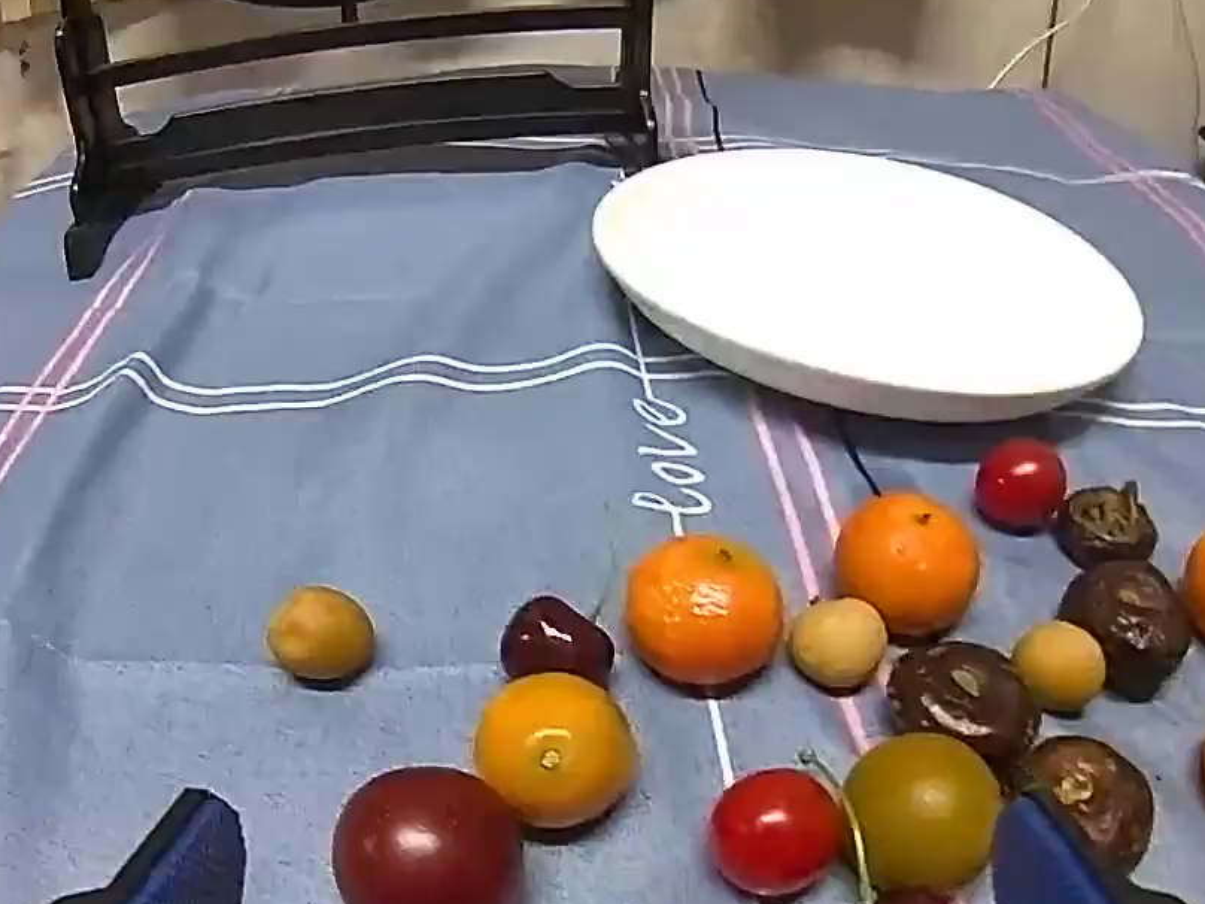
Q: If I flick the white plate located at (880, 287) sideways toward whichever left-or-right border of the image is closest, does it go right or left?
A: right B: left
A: A
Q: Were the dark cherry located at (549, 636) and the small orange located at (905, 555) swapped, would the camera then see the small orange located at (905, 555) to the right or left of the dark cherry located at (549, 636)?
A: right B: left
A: B
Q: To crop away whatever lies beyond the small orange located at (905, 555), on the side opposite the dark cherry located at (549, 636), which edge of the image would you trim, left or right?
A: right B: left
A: A
